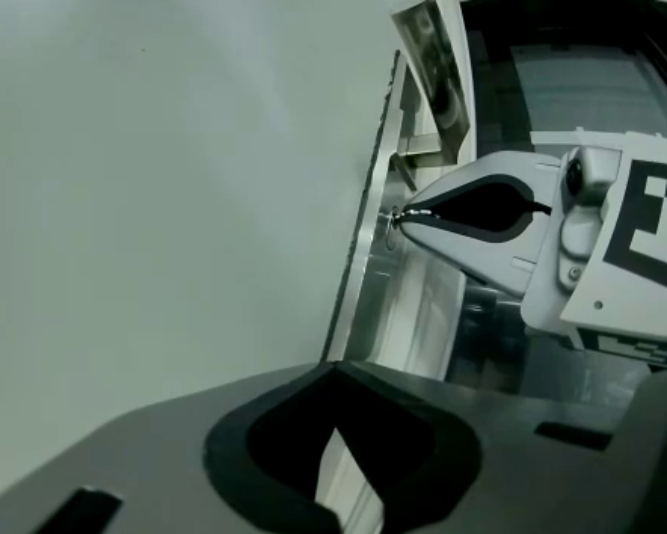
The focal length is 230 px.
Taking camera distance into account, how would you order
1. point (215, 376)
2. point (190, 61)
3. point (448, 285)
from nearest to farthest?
1. point (190, 61)
2. point (215, 376)
3. point (448, 285)

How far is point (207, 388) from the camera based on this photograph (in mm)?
89

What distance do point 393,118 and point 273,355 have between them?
0.206 m

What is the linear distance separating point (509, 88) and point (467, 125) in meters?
0.850

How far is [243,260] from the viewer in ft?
0.320

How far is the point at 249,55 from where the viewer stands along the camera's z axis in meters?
0.077

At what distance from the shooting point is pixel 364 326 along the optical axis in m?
0.172

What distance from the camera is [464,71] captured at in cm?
31.2

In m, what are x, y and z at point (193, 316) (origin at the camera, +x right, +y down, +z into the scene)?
(-0.056, 0.020, 0.082)

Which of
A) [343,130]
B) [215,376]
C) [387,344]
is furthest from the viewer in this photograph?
[387,344]

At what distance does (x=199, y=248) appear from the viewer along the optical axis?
3.18 inches

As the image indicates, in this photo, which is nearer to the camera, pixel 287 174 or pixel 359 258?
pixel 287 174

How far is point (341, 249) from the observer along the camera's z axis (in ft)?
0.511

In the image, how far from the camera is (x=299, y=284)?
0.420 feet

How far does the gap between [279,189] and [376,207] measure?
84 millimetres

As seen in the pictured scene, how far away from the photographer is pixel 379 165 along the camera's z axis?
0.171 metres

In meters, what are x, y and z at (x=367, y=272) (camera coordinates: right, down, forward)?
(0.025, 0.004, 0.164)

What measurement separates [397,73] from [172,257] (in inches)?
10.23

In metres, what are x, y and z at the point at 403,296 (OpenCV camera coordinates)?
(0.067, 0.029, 0.213)

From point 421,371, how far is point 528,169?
0.213 metres

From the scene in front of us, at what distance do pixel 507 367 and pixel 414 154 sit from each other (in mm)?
545

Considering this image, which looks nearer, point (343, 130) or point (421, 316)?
point (343, 130)
